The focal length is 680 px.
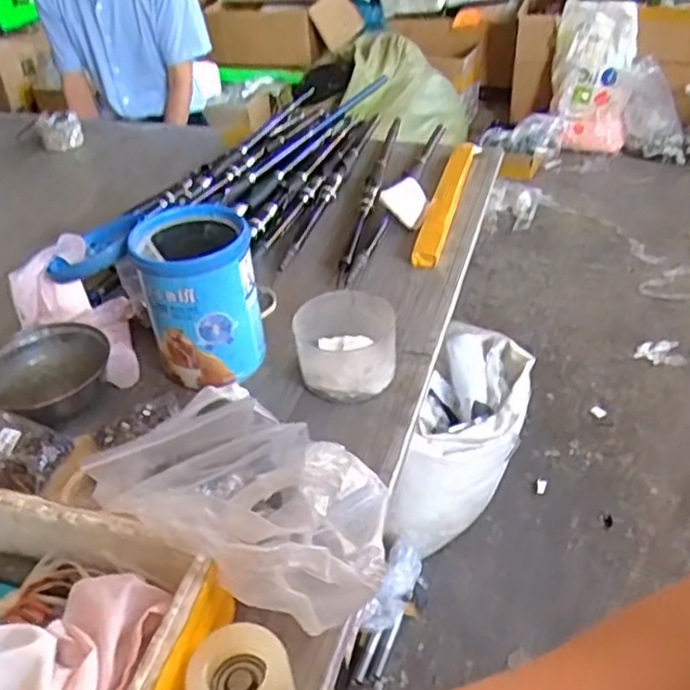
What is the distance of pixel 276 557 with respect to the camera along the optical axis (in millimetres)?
515

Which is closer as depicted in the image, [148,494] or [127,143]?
[148,494]

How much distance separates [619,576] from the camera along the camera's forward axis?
142.8 centimetres

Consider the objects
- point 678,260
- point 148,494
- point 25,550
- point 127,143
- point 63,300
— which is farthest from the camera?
point 678,260

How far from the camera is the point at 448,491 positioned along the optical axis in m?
1.328

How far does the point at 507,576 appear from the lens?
144.4 centimetres

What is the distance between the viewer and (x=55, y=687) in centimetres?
40.4

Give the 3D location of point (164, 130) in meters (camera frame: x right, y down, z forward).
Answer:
(-0.379, -0.452, 1.440)

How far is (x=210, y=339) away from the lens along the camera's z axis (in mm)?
750

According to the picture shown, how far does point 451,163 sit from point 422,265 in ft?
1.162

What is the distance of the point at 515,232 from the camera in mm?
2596

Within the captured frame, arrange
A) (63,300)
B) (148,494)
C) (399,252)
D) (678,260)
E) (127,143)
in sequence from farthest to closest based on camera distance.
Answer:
(678,260) → (127,143) → (399,252) → (63,300) → (148,494)

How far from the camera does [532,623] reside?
1374 mm

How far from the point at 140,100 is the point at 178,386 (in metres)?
1.343

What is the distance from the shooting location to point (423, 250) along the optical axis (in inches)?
37.73

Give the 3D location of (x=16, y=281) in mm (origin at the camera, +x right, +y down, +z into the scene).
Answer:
(-374, -72, 779)

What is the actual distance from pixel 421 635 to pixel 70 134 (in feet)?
4.031

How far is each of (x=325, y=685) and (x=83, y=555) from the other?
221mm

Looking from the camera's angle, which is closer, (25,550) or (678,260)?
(25,550)

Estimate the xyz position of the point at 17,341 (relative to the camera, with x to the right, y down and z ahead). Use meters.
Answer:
(-0.381, -0.004, 0.796)

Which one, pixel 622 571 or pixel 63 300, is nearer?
pixel 63 300

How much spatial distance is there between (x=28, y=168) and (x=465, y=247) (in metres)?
0.947

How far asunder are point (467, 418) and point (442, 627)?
42.0 cm
